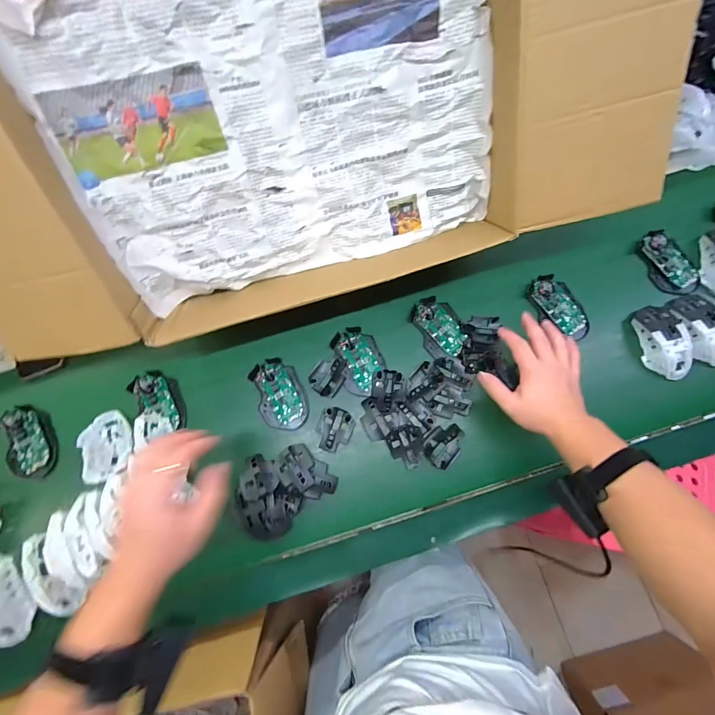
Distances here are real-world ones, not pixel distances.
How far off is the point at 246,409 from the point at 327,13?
56.1 cm

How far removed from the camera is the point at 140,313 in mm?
453

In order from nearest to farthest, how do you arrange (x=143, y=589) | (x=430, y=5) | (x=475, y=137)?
(x=143, y=589), (x=430, y=5), (x=475, y=137)

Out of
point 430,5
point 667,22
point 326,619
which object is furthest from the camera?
point 326,619

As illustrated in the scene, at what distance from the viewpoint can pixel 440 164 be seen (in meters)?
0.494

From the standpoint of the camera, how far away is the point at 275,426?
55.9cm

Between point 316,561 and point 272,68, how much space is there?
63.5cm

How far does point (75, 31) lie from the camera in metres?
0.352

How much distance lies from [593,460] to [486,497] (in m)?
0.198

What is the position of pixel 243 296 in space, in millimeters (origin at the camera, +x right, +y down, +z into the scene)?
(-161, -86, 513)

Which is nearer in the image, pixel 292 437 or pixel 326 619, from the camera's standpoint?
pixel 292 437

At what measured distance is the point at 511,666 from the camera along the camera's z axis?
16.00 inches

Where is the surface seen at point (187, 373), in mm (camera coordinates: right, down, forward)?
(-275, 26, 587)

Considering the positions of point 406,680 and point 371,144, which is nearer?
point 406,680

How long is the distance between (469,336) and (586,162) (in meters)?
0.262

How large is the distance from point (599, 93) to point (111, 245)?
582mm

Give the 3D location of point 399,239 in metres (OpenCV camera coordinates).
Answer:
(0.061, -0.173, 0.530)

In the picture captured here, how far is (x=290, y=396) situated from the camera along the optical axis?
1.856 ft

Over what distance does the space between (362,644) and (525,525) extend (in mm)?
798

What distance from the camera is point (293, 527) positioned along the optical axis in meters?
0.535

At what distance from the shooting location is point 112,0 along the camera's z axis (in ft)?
1.144

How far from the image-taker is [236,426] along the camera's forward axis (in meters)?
0.651

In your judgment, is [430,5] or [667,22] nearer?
[667,22]
